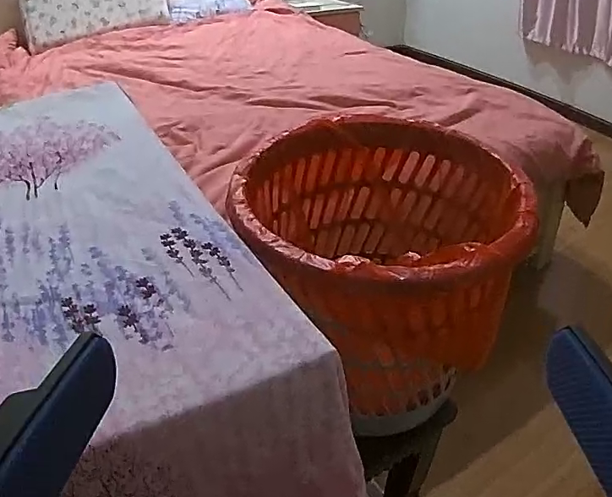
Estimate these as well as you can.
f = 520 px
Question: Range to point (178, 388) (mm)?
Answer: about 254 mm

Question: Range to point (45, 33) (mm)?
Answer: about 1825 mm

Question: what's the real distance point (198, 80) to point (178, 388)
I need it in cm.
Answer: about 135.3 cm

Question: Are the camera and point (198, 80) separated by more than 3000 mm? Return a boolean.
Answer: false

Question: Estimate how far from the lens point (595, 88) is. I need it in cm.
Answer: about 220.7 cm

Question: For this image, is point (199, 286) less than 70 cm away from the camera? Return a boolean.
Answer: true

